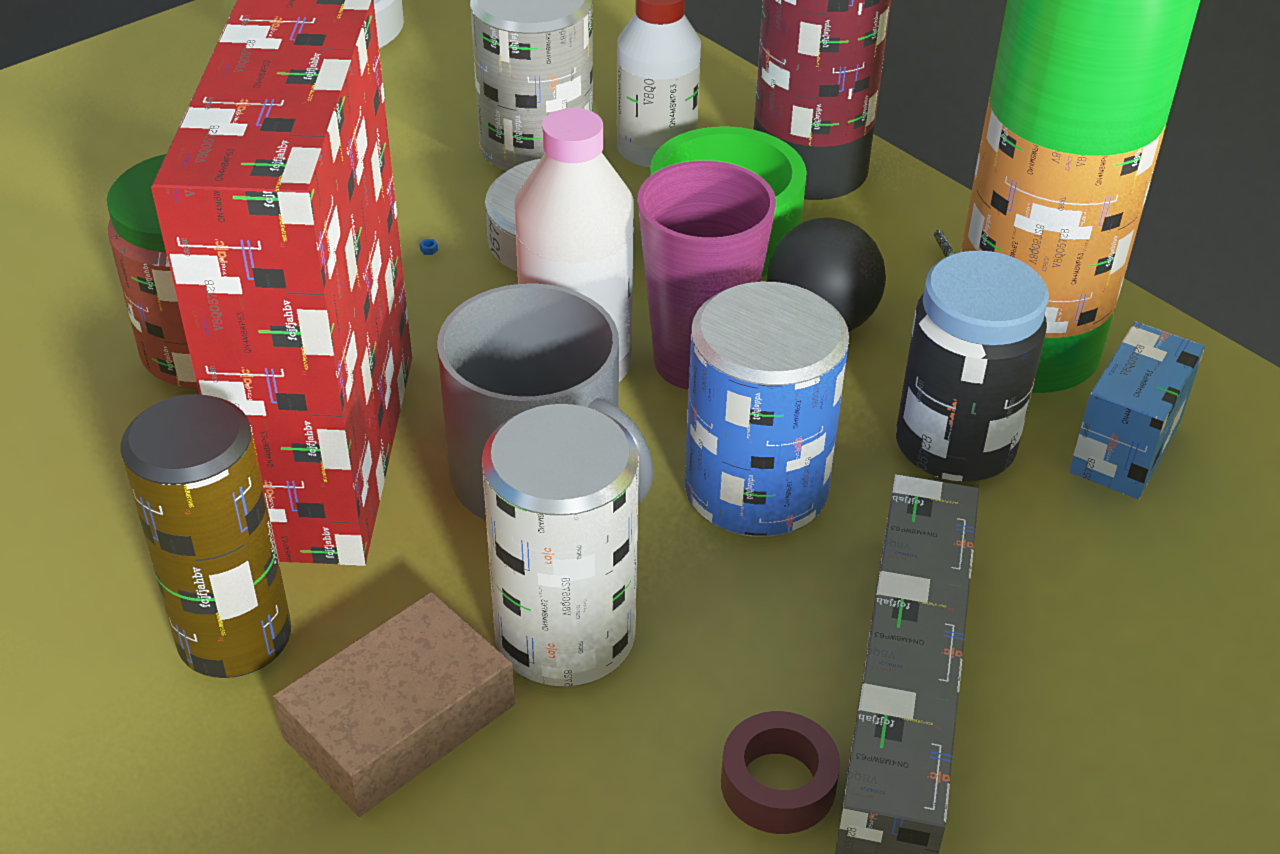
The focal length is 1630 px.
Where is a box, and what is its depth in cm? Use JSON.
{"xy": [911, 674], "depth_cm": 69.5}
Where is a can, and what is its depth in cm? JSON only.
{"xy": [763, 407], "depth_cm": 75.2}
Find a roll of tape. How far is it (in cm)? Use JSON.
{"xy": [774, 802], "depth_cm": 68.1}
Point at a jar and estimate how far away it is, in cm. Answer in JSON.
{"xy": [971, 365], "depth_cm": 78.6}
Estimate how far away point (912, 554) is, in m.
0.745
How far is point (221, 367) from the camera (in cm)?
71.3
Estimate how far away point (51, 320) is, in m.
0.932
